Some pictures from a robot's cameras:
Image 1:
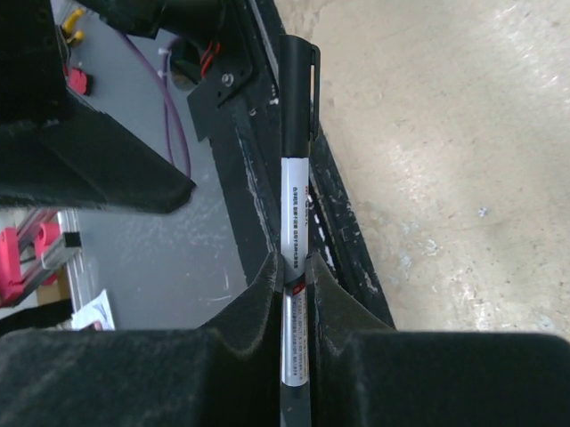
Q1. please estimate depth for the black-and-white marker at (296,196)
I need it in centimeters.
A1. 14.0

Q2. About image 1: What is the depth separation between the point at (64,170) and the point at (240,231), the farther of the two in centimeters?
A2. 28.8

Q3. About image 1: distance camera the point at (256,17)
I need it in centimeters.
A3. 41.5

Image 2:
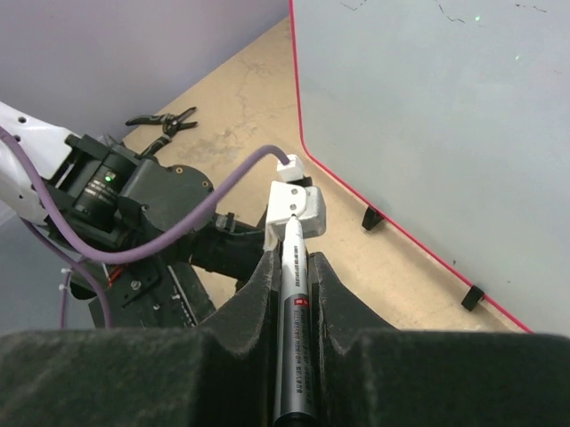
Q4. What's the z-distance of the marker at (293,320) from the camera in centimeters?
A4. 8.8

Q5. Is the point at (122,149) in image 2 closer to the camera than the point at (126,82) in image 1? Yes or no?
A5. yes

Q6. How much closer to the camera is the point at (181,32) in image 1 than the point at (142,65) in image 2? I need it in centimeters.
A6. 31.7

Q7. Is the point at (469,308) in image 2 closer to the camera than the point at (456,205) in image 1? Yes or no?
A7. no

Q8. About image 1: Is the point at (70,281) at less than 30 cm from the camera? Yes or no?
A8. no

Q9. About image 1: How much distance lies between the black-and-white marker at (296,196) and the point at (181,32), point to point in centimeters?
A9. 36.0

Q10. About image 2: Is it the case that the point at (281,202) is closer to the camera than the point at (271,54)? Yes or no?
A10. yes

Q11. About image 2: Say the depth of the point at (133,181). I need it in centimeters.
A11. 28.6

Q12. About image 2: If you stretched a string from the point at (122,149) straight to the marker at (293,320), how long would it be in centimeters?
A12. 32.3

